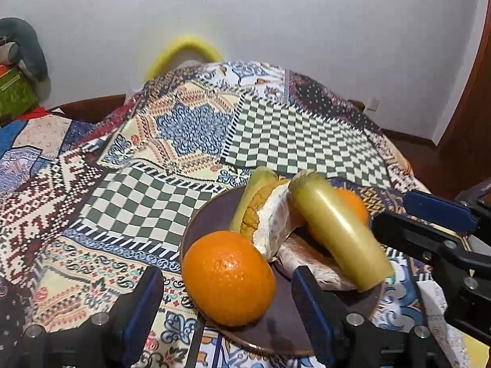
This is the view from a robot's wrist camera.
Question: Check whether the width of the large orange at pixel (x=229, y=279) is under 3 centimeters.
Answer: no

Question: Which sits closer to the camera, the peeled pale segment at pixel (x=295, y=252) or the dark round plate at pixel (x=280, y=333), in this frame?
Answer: dark round plate

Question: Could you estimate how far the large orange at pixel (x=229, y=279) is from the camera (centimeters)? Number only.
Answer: 13.9

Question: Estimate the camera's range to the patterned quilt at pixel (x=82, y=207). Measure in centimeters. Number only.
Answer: 23.4

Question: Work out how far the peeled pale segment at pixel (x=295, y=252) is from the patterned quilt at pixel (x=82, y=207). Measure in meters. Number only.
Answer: 0.222

